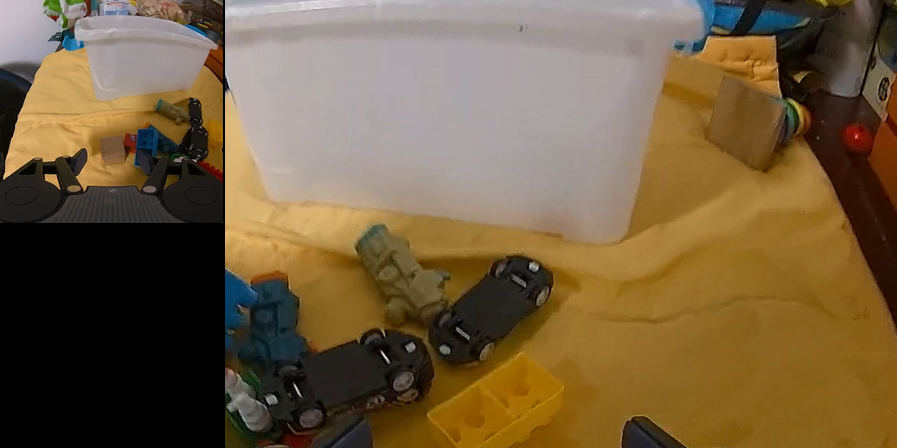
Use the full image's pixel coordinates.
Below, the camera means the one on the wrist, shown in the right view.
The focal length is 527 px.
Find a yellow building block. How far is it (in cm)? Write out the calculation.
Location: (497, 412)
Edge pixels: (477, 379), (521, 443)
Size in the image = sqrt((521 - 477)**2 + (443 - 379)**2) = 78 px
True size ~ 3.1 cm
Distance = focal length * true size / size in the image = 527 * 3.1 / 78 = 20.9 cm
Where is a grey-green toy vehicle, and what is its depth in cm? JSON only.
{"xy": [403, 277], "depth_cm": 26.0}
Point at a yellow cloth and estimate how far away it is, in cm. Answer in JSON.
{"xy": [718, 308], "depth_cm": 25.1}
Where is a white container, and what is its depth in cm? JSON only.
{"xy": [450, 90], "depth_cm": 24.4}
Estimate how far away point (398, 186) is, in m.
0.300
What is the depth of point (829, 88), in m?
0.546
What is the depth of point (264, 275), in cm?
27.2
